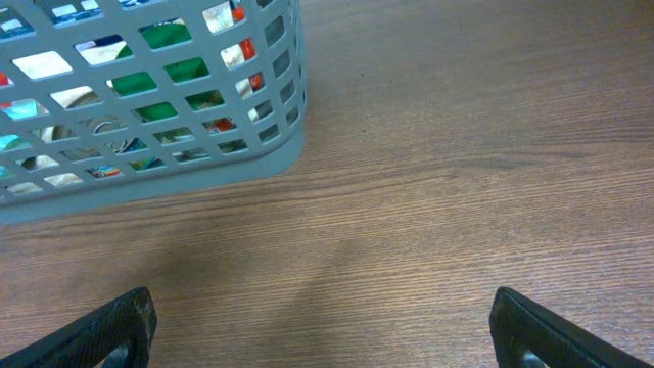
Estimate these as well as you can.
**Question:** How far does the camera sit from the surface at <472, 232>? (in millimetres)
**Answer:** Maybe 227 millimetres.

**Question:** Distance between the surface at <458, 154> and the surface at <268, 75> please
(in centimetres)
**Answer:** Around 16.4 centimetres.

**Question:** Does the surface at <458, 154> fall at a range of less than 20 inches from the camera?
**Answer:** Yep

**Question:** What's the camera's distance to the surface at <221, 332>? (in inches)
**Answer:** I'd say 8.5 inches.

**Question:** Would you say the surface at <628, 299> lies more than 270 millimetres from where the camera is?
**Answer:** Nope

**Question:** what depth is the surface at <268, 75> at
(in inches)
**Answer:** Depth: 8.4 inches.

